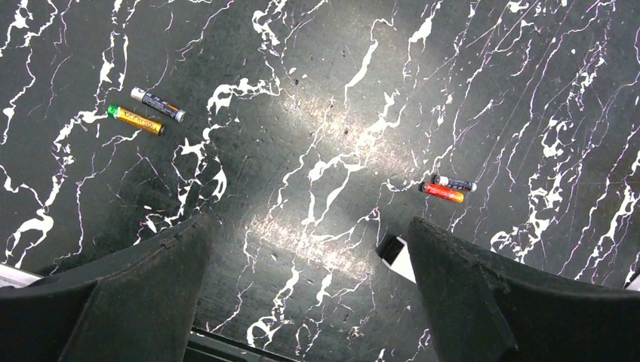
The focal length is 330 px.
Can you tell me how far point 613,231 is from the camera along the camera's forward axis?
380 mm

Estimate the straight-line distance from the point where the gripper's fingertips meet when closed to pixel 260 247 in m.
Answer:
0.170

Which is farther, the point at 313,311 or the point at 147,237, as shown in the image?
the point at 313,311

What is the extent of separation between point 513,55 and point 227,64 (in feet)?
0.909

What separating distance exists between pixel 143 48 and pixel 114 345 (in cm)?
25.3

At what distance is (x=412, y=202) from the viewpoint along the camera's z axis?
327 mm

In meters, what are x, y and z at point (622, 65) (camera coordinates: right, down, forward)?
(0.329, -0.127, 0.345)

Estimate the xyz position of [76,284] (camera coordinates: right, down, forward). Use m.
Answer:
(-0.053, 0.023, 0.072)

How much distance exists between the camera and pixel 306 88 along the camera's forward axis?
0.290m

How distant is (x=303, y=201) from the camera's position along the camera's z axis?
0.307 meters

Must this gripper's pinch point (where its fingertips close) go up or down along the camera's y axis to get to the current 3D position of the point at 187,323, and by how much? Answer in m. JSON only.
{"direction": "down", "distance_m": 0.036}

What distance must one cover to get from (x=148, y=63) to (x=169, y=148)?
70 millimetres

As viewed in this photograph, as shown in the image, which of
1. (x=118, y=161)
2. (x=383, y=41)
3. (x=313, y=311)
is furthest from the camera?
(x=313, y=311)

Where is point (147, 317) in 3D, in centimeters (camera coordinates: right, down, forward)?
(-4.8, 3.9, 9.4)

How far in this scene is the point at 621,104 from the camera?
35.3 centimetres

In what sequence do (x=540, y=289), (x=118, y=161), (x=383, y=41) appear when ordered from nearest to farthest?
(x=540, y=289), (x=118, y=161), (x=383, y=41)

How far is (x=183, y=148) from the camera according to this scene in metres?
0.280

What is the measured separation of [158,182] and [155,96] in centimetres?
7.2

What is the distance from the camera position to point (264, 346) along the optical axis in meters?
0.324

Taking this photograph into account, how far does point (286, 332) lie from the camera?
0.326 m

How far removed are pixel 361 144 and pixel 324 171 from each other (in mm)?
43

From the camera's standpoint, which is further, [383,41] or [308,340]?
[308,340]

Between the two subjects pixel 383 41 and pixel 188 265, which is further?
pixel 383 41

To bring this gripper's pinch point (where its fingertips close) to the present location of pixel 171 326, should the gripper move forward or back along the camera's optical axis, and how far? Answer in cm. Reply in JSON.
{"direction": "back", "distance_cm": 4.0}

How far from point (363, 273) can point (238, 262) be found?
12.4 cm

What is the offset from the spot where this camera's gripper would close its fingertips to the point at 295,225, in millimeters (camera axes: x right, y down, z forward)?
(-15, 22, 160)

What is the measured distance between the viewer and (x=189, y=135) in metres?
0.279
